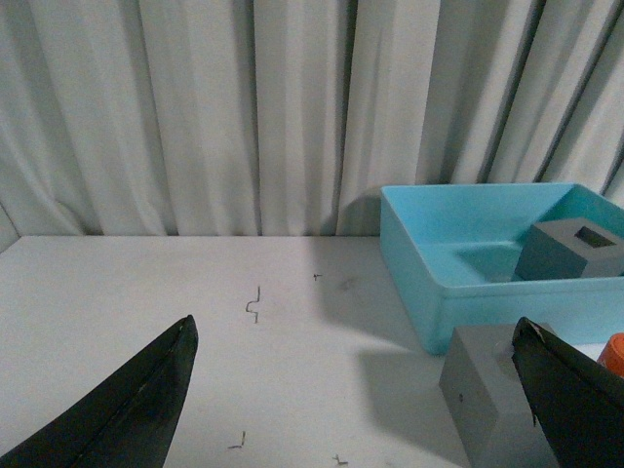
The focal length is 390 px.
### Range to the spot at 146,89, in cm?
51.1

### Between the spot at 370,345 and the spot at 537,103, how far is it, in cm?
39.9

### In the actual world, the spot at 144,189 is how far from the spot at 557,228, in cm?
58.5

### Which of the spot at 144,189 and the spot at 206,21 is at the front, depth-wise?
spot at 206,21

### Kindly provide the distance between the spot at 206,21 and the spot at 474,390. Give it in cm.
48.1

### Between the spot at 537,103 and the spot at 370,345, which is nearer the lens?
spot at 370,345

### Does the camera see the spot at 557,228 at a greater distance than the spot at 474,390?
yes

